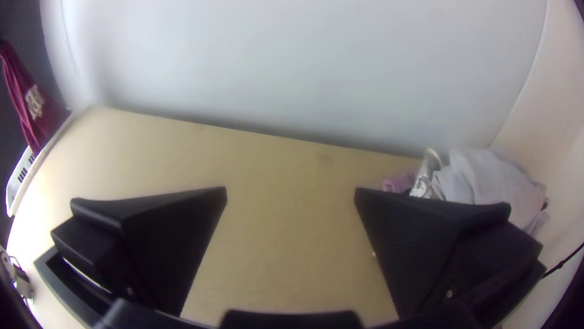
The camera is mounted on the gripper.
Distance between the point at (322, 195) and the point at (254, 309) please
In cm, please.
roughly 22.5 cm
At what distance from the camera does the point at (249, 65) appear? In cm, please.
roughly 47.5 cm
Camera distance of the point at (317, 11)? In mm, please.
roughly 367 mm
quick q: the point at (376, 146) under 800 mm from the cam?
yes
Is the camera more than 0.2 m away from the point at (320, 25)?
yes
